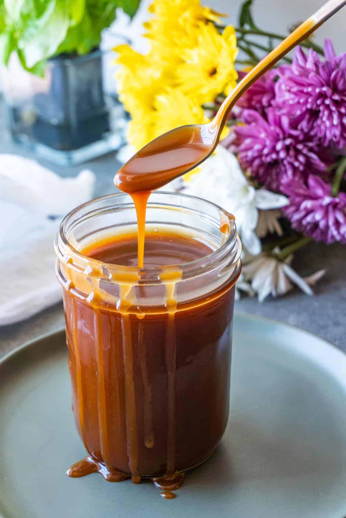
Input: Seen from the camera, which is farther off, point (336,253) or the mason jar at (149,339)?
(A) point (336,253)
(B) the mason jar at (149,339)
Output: (A)
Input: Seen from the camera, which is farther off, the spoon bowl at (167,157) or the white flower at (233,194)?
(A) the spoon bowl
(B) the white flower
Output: (B)
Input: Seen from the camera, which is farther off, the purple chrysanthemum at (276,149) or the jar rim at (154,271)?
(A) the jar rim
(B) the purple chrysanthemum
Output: (B)
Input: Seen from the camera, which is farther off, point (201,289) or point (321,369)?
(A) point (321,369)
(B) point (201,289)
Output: (A)
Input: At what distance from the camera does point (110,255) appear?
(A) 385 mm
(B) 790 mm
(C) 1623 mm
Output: (A)
